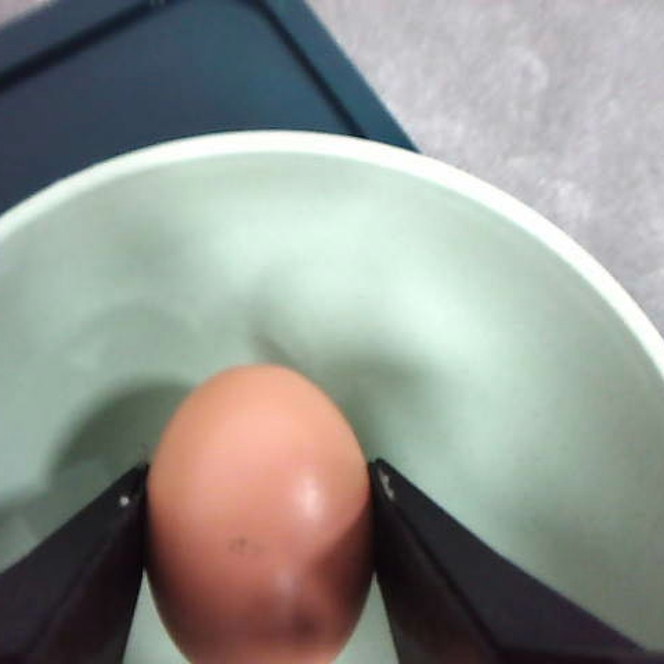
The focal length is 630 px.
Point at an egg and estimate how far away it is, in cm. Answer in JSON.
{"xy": [262, 552], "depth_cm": 9.5}
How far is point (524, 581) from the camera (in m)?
0.08
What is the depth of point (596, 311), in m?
0.10
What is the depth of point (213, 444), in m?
0.10
